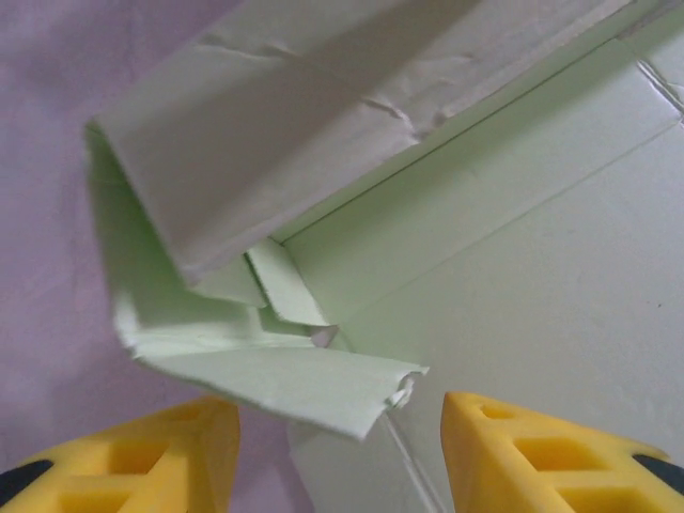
please estimate depth for point (482,391)
A rough figure will do.
=> Around 14 cm.
From where this photo was taken, how far away is point (423,15)? A rough figure will do.
=> Around 7 cm.
Give the depth of point (428,482) relative to the camera. A rough figure will do.
=> Around 14 cm.
From where this photo was taken, how far away is point (490,306)? A rough figure will do.
=> Around 15 cm.
